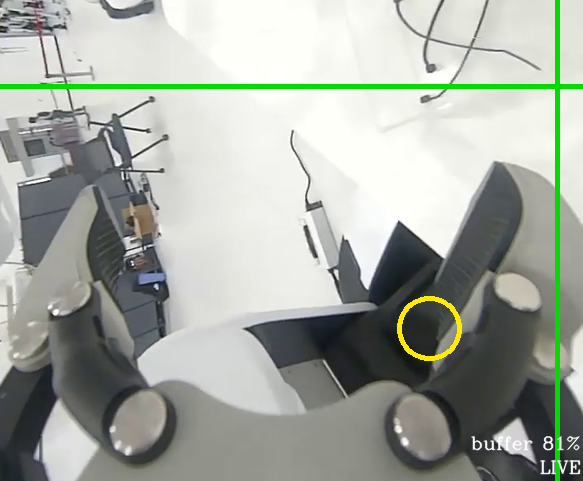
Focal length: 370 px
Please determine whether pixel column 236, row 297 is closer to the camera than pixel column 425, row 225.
No
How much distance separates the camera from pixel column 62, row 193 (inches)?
157.5 in
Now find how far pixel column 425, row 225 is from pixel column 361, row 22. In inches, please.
5.7 in
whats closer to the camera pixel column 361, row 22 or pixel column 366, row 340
Pixel column 361, row 22
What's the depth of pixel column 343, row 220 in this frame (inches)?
57.8 in
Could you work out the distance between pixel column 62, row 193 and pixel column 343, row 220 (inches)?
147.9 in
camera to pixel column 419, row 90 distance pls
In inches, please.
8.4 in
